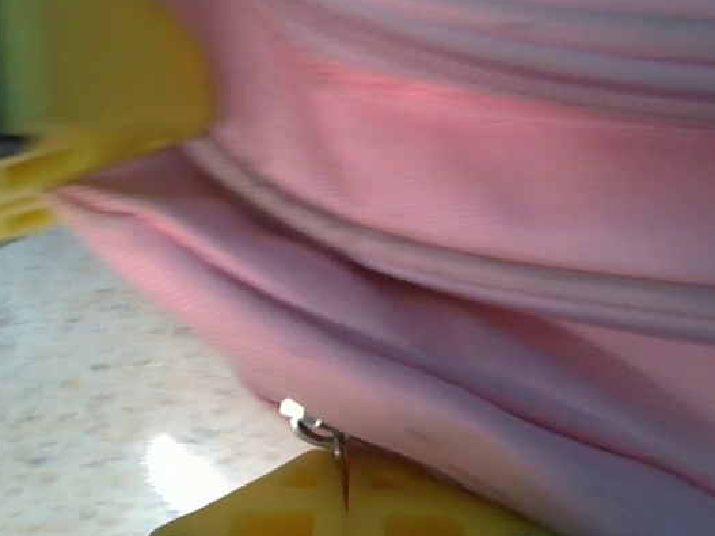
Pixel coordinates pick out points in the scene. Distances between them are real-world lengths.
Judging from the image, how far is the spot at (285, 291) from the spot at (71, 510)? 11.9 cm.
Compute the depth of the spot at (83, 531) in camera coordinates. 15.2 cm.
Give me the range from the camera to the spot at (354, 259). 10.0 cm.
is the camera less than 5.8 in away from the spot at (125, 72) Yes.
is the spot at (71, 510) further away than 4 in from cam Yes.
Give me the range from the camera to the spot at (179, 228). 9.1 cm.
